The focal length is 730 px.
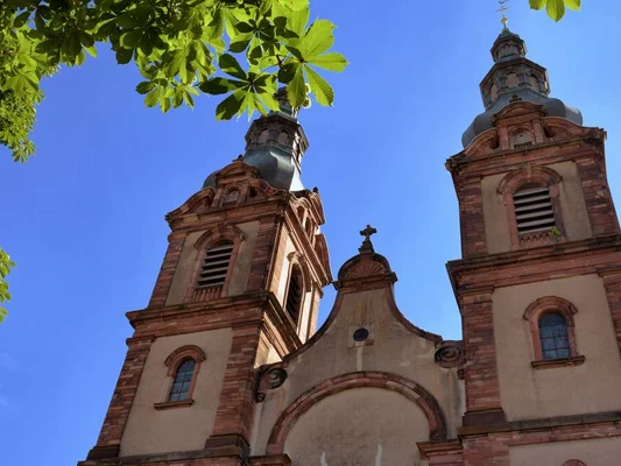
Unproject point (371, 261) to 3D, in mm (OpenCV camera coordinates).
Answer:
(1852, 873, 22368)

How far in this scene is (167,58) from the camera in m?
6.23

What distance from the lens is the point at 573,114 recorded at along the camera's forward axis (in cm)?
2574

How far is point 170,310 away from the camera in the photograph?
22.7 m

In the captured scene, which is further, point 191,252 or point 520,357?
point 191,252

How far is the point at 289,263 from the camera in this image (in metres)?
25.9

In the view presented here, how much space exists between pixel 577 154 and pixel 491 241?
167 inches

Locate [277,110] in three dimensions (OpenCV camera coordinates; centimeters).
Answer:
(-28, -107, 636)

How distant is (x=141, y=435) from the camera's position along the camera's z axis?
19.8 metres

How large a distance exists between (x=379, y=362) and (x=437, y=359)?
1.57m

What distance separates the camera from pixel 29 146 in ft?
34.8

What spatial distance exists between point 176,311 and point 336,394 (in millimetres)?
6265

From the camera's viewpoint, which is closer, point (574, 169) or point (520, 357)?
point (520, 357)

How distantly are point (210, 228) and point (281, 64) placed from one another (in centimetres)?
2031

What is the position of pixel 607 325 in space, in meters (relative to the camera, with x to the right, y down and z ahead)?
(7.15, 2.23, 17.58)

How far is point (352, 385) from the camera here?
62.3 feet

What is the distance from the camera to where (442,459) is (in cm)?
1652

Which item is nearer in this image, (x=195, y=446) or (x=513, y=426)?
(x=513, y=426)

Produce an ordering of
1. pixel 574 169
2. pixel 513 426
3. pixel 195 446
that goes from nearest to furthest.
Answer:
pixel 513 426, pixel 195 446, pixel 574 169

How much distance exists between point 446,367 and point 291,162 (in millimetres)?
14706

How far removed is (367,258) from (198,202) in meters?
7.89

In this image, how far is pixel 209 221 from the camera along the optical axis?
86.2ft

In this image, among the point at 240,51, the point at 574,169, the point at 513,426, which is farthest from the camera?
the point at 574,169
